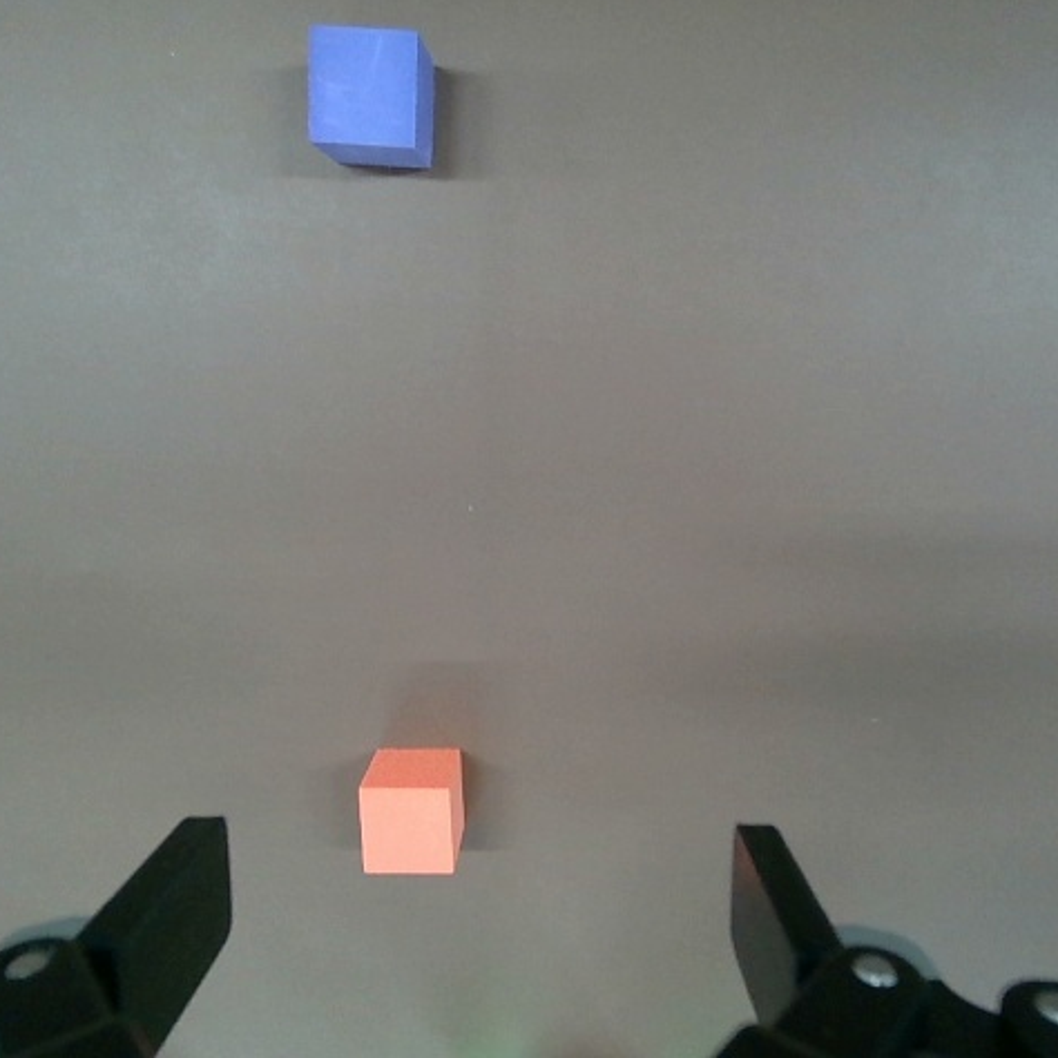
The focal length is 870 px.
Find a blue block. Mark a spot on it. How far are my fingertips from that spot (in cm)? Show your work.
Where the fingertips would meet: pixel (489, 840), depth ≈ 16.4 cm
Blue block: pixel (369, 74), depth ≈ 46.6 cm
Ahead = object depth − fingertip depth = 46.6 − 16.4 = 30.2 cm
Right of the fingertips ≈ -8.5 cm
Down from the fingertips ≈ -30.5 cm
Straight-line distance = √(ahead² + right² + down²) = √(30.2² + (-8.5)² + (-30.5)²) = 43.8 cm
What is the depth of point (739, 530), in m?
0.583
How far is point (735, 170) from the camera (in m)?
0.535
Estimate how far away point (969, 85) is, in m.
0.522
